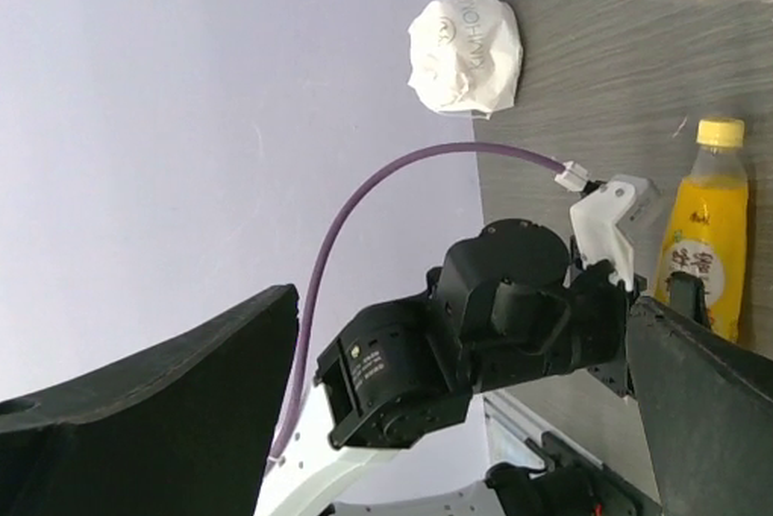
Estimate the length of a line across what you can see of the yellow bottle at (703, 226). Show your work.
Actual size ≈ 5.2 cm
Edges: (669, 222), (746, 231)
Apparent size = √((746 − 669)² + (231 − 222)²) = 78 px
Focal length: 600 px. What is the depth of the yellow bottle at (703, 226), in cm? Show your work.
Distance = focal length × actual size ÷ apparent size = 600 × 5.2 ÷ 78 = 40.0 cm
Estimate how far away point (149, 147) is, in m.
0.78
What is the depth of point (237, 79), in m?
0.81
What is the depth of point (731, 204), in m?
0.41
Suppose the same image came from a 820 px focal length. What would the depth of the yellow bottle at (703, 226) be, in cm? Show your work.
Distance = focal length × actual size ÷ apparent size = 820 × 5.2 ÷ 78 = 54.7 cm
